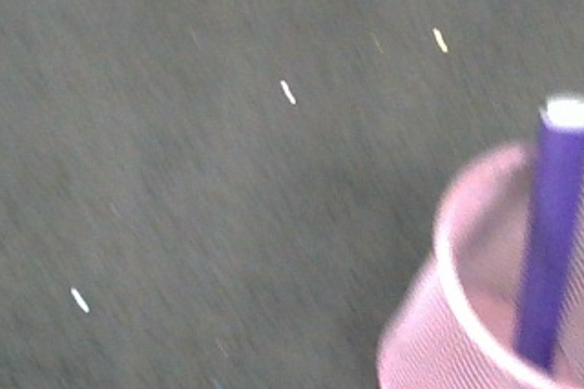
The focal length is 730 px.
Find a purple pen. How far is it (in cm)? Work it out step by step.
Location: (566, 121)
Edges: (530, 228), (574, 233)
Apparent size = √((574 - 530)² + (233 - 228)²) = 44 px
Physical size ≈ 1.2 cm
Depth = focal length × physical size / apparent size = 730 × 1.2 / 44 = 19.9 cm
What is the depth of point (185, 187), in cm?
33.6
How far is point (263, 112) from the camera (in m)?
0.362
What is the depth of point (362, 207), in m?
0.335
